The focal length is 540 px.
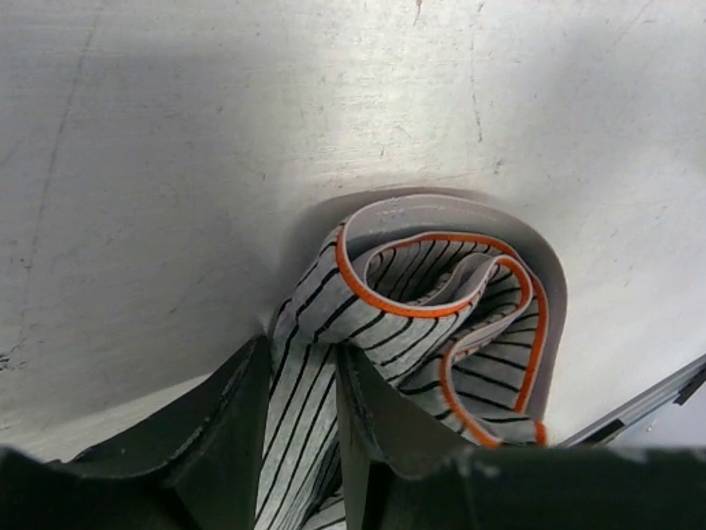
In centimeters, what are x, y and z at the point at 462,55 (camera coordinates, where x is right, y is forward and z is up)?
(2.5, 12.8, 4.9)

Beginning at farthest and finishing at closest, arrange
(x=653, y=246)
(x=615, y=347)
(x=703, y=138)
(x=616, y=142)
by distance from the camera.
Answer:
(x=615, y=347) > (x=653, y=246) > (x=703, y=138) > (x=616, y=142)

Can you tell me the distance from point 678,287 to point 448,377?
0.305 metres

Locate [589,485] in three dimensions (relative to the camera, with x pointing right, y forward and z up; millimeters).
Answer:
(14, 32, -13)

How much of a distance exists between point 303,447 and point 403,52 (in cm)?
12.0

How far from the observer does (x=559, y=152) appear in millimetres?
180

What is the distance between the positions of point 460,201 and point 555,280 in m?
0.052

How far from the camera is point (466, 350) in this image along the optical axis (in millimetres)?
161

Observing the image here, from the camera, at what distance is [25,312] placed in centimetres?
10.0

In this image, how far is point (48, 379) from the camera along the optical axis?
113mm

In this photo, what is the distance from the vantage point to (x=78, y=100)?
84 mm

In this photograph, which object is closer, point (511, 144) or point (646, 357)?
point (511, 144)

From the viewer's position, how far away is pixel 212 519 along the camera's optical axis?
0.071m

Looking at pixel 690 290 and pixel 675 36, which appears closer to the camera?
pixel 675 36

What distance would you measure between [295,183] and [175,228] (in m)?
0.029

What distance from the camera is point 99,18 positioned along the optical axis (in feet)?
0.259

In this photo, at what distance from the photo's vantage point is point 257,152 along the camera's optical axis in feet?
0.362

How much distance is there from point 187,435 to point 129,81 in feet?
0.190

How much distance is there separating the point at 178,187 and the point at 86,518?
0.241ft

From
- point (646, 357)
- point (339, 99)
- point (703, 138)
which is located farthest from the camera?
point (646, 357)

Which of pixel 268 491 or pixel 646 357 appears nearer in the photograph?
pixel 268 491

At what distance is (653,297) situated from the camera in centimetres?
35.8

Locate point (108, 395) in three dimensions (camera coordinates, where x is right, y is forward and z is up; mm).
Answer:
(-60, 126, -32)
